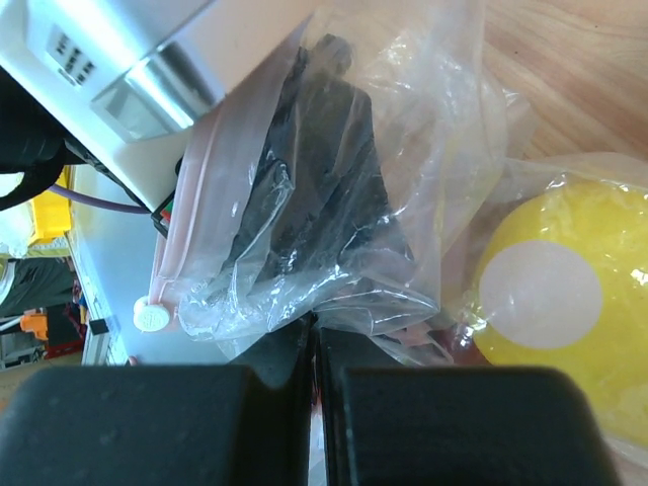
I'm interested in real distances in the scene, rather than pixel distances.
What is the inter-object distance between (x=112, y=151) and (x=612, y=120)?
0.574ft

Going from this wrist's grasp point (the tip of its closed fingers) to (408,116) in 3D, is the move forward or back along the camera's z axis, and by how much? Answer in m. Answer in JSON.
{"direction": "forward", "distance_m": 0.064}

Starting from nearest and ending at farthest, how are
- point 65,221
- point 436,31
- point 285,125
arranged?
1. point 285,125
2. point 436,31
3. point 65,221

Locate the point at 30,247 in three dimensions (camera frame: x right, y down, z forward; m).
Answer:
(-0.633, 0.014, 0.849)

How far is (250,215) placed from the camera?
101mm

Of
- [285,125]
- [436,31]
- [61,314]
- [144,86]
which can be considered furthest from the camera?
[61,314]

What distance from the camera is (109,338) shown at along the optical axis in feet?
2.261

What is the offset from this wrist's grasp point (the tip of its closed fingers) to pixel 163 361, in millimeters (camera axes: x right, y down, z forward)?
(-206, 140, 368)

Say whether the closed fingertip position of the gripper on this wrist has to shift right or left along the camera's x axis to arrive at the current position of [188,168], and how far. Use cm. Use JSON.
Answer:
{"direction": "left", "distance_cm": 2.8}

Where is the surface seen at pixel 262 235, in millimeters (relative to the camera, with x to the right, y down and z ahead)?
(-15, -2, 102)

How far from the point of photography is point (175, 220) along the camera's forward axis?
92 millimetres

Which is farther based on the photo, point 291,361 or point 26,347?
point 26,347

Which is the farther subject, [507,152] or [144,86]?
[507,152]

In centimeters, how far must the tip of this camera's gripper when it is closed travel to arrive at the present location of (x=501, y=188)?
9.8

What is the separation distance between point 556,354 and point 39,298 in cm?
322.9

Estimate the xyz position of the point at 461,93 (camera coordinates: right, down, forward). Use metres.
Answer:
(0.072, -0.076, 0.199)

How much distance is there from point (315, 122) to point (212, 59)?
0.049 m

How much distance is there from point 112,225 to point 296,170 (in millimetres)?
620

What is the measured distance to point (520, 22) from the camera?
17.2 centimetres

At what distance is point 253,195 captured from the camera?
99 mm

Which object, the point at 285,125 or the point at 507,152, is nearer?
the point at 285,125

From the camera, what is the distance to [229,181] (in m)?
0.094

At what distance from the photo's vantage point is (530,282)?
0.162m

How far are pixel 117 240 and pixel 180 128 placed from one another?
0.623 metres

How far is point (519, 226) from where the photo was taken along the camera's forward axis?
0.548 ft

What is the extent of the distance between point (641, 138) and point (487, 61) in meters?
0.073

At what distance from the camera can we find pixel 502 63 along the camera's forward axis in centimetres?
17.9
